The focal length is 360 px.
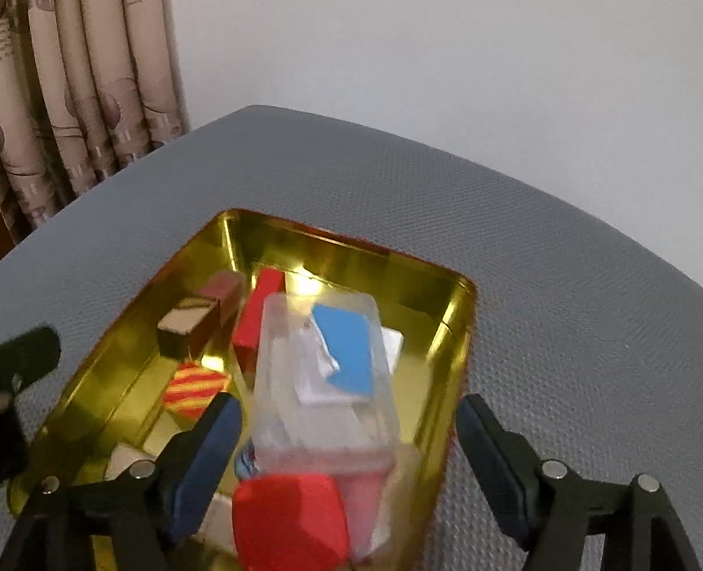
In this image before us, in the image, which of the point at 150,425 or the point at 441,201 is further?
the point at 441,201

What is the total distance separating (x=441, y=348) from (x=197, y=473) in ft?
0.642

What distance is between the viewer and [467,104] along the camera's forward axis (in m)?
0.454

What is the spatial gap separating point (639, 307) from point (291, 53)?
0.615 metres

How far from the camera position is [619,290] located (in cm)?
28.8

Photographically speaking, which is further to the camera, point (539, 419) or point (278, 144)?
point (278, 144)

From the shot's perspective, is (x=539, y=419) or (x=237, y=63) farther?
(x=237, y=63)

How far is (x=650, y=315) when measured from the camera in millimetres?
266

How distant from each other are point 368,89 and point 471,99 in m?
0.168

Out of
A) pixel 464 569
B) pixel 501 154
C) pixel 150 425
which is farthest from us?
pixel 501 154

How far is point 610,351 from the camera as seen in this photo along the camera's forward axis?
241mm

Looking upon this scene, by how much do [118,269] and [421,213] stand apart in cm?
30.9

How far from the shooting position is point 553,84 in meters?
0.364

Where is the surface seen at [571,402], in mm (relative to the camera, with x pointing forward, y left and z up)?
(213, -161, -85)

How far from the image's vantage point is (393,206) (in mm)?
361

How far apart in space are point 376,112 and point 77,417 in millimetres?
561

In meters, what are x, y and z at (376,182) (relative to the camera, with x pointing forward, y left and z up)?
(0.391, -0.028, 0.116)

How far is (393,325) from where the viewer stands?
0.838 ft

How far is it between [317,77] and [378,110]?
11.9 centimetres

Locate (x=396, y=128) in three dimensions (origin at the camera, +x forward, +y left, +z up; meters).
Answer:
(0.531, -0.072, 0.253)

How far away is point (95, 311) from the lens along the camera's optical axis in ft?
0.838

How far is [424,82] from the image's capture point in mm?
464

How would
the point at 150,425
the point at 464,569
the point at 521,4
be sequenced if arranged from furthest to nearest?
the point at 521,4 > the point at 150,425 > the point at 464,569
